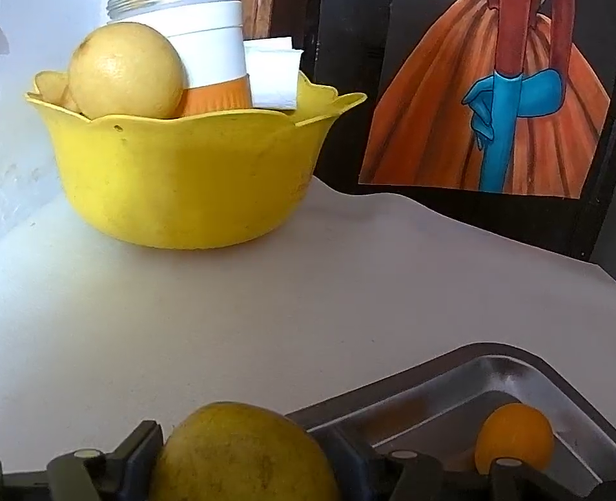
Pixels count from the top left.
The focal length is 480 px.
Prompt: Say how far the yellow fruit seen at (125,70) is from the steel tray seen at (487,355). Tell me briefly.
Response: Somewhere around 0.216 m.

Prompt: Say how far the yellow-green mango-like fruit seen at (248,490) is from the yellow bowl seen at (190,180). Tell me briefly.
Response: Somewhere around 0.172 m.

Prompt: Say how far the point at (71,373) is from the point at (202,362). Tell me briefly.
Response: Somewhere around 0.061 m.

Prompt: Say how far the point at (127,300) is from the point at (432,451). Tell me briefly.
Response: Somewhere around 0.169 m.

